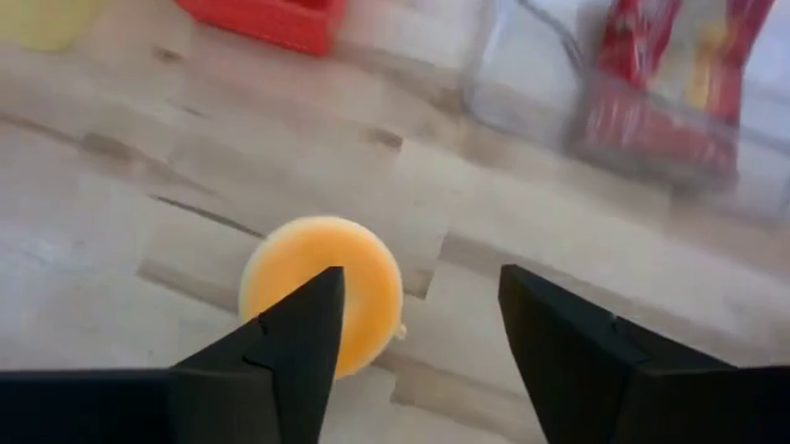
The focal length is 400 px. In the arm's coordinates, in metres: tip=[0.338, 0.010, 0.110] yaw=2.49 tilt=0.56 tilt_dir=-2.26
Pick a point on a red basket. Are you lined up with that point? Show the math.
Red basket: pixel (294, 24)
Going straight down, the gripper lands at: (409, 293)
Error right in the image ≈ -0.065 m
Error up in the image ≈ 0.146 m
Image right, in the arm's axes = (cos(yaw), sin(yaw)) = (cos(2.49), sin(2.49)) = (-0.795, 0.606)
Image up, in the arm's axes = (-sin(yaw), cos(yaw)) = (-0.606, -0.795)
Move = error right * image right + error up * image up = -0.065 * (-0.795, 0.606) + 0.146 * (-0.606, -0.795) = (-0.037, -0.155) m
Goal = tip + move = (0.338, 0.010) + (-0.037, -0.155) = (0.301, -0.145) m
Distance to move = sqrt((-0.037)^2 + (-0.155)^2) = 0.159 m
Lined up (within 0.02 m)? 0.159 >= 0.02, so no
